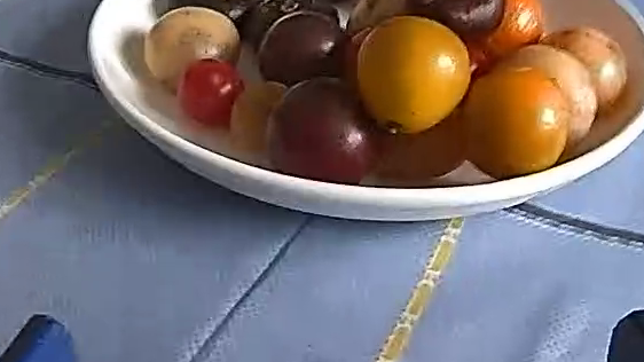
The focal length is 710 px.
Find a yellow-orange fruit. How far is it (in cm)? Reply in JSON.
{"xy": [411, 71], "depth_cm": 22.2}
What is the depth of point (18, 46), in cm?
35.9
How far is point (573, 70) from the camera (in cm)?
25.5
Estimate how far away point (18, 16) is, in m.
0.39
